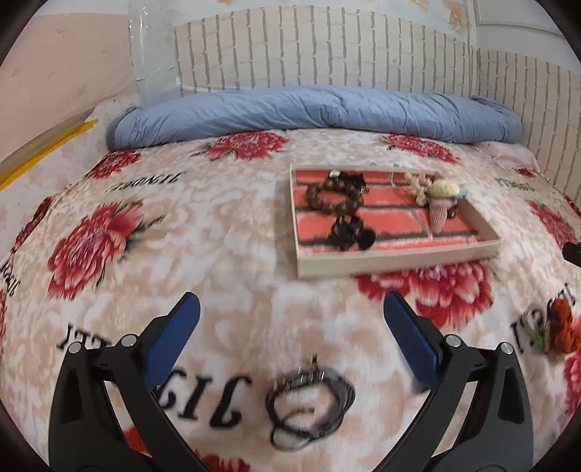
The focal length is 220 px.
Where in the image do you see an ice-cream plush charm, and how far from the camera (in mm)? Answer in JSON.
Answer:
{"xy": [441, 203], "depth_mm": 314}

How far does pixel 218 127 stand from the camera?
709 millimetres

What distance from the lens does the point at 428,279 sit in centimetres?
23.8

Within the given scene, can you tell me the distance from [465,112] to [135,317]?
3.937ft

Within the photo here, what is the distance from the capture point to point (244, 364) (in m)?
0.174

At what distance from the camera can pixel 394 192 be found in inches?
15.23

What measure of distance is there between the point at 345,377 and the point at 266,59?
49.30 inches

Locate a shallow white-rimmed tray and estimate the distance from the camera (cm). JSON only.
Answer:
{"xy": [392, 263], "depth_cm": 23.8}

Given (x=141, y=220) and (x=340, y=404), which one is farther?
(x=141, y=220)

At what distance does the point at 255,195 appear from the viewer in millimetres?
386

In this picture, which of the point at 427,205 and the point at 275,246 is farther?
the point at 427,205

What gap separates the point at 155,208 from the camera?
375mm

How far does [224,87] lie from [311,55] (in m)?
0.482

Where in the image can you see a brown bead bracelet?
(332, 196)

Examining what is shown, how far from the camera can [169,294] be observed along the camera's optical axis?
0.231 metres

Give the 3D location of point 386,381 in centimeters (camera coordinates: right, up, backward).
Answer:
(8.5, -13.3, -15.2)

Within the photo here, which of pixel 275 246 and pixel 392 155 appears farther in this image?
pixel 392 155

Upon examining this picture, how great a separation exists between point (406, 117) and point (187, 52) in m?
1.125

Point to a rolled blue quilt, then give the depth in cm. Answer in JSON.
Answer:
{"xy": [316, 109], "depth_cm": 69.8}

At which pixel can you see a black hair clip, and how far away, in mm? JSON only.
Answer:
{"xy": [350, 234], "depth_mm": 261}

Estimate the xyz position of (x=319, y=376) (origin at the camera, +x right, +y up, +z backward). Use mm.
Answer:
(24, -120, -157)

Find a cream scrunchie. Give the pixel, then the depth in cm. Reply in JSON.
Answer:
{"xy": [418, 185], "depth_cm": 35.7}

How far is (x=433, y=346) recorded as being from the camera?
6.1cm
